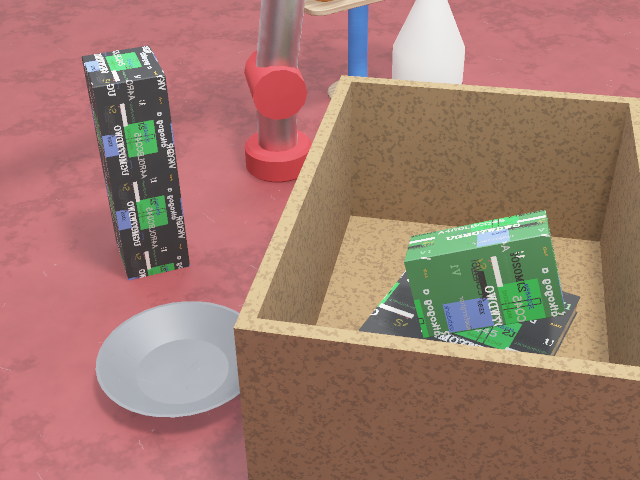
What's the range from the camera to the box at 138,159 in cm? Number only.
85.0
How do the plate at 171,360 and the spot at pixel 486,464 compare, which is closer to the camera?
spot at pixel 486,464
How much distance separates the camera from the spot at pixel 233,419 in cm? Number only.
76.7
